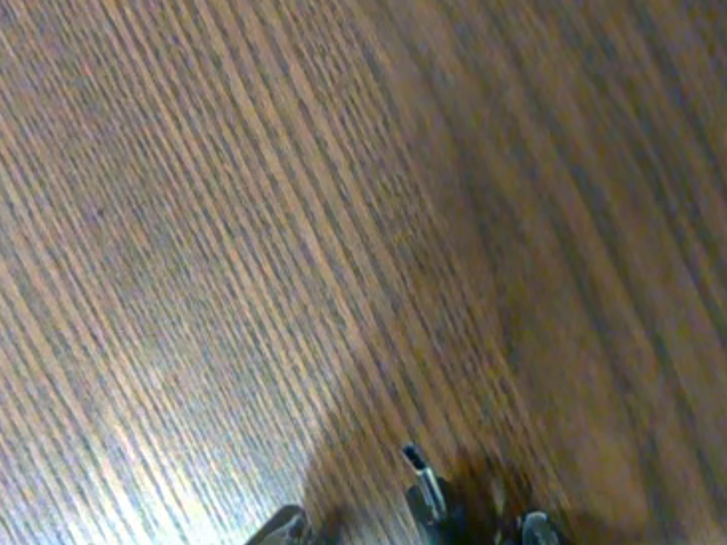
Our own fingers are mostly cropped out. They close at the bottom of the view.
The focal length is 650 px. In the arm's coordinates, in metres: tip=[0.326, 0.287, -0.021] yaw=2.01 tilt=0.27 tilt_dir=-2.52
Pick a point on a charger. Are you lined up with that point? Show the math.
Charger: at (420, 476)
Going straight down, the gripper lands at: (415, 541)
Error right in the picture ≈ 0.001 m
Error up in the picture ≈ 0.012 m
Picture right, in the arm's axes = (cos(yaw), sin(yaw)) = (cos(2.01), sin(2.01)) = (-0.425, 0.905)
Picture up, in the arm's axes = (-sin(yaw), cos(yaw)) = (-0.905, -0.425)
Move = error right × picture right + error up × picture up = 0.001 × (-0.425, 0.905) + 0.012 × (-0.905, -0.425) = (-0.011, -0.004) m
Target = tip + move = (0.326, 0.287) + (-0.011, -0.004) = (0.315, 0.283) m
Length of the move = √((-0.011)² + (-0.004)²) = 0.012 m
Lined up (within 0.02 m)? 0.012 < 0.02, so yes
